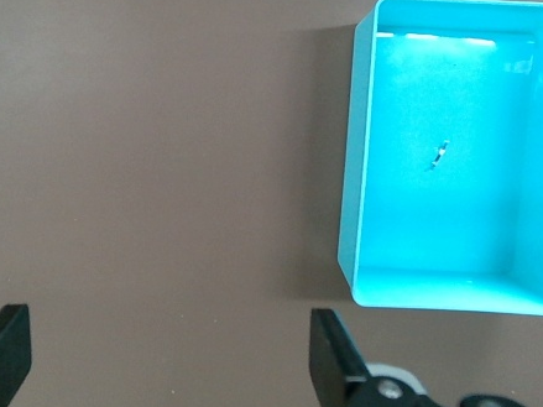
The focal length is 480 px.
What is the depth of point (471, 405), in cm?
9.8
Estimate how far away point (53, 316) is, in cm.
61.3
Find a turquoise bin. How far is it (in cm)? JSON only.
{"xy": [470, 178], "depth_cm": 58.7}
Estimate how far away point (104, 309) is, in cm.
61.1
